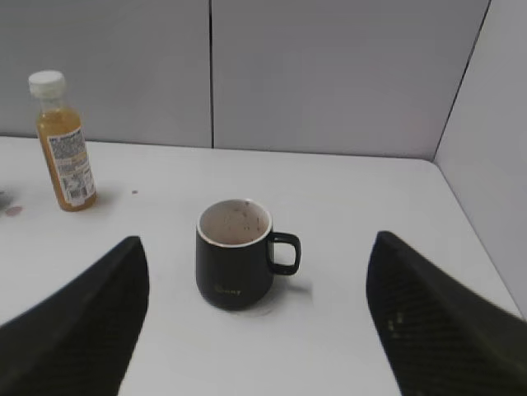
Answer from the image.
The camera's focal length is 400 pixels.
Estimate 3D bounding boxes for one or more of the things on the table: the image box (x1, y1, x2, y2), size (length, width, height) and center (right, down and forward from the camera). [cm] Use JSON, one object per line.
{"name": "black mug", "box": [196, 200, 301, 309], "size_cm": [10.1, 9.1, 8.4], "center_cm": [-2.6, 6.5, 44.1]}

